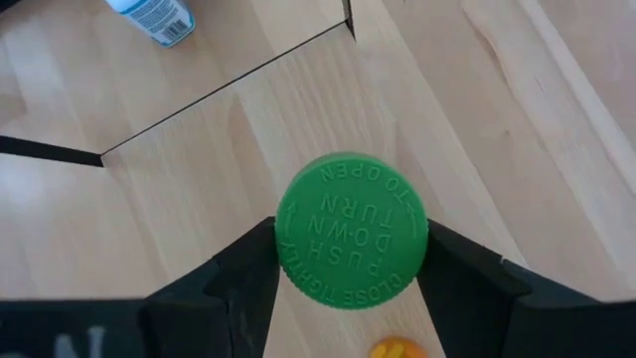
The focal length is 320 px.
(1) Would a 2 centimetres slot accommodate the green cap at (x=352, y=225) widthwise? Write 1 for yes and 0 for no.
Solution: 0
